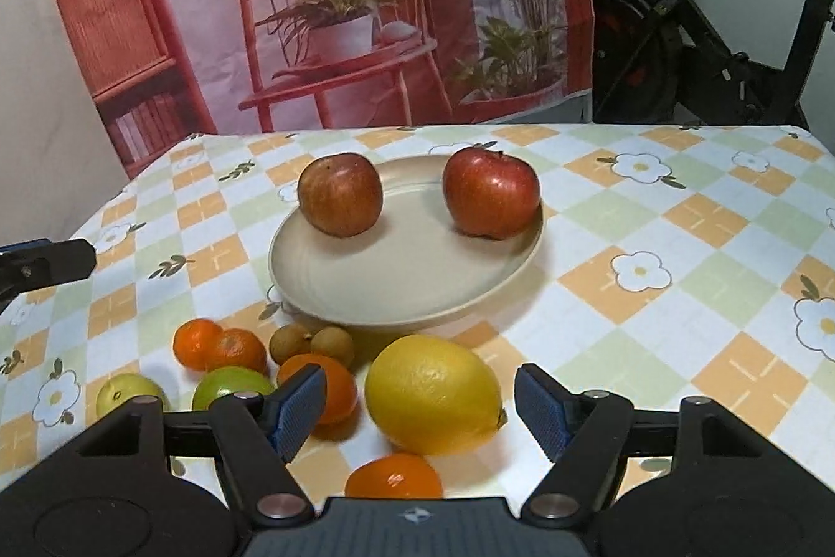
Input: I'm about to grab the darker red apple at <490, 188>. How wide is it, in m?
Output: Roughly 0.066 m.
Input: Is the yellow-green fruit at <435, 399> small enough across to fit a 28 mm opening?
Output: No.
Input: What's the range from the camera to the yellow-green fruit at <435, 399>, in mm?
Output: Roughly 184 mm.
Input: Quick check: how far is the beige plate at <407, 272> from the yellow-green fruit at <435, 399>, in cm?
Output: Roughly 14.1 cm.
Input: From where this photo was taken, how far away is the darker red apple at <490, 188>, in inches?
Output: Roughly 11.6 in.
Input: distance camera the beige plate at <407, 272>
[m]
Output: Roughly 0.316 m.
